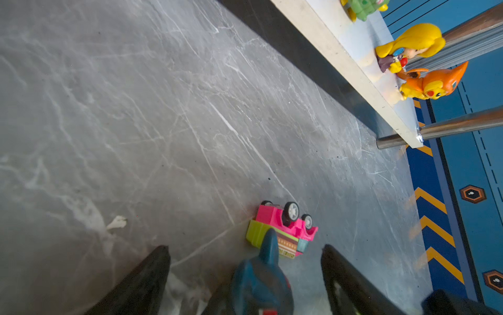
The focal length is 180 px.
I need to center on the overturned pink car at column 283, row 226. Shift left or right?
right
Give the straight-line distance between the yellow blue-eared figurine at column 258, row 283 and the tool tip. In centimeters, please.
1.5 cm
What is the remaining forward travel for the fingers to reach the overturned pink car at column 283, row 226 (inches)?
1.1 in
